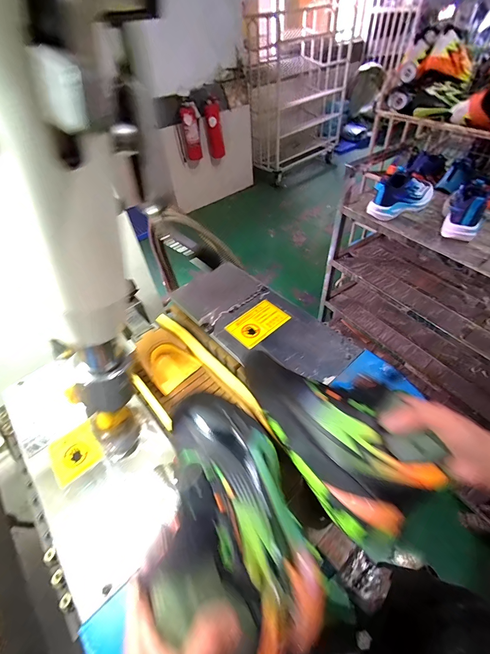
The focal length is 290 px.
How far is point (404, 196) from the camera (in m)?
0.814
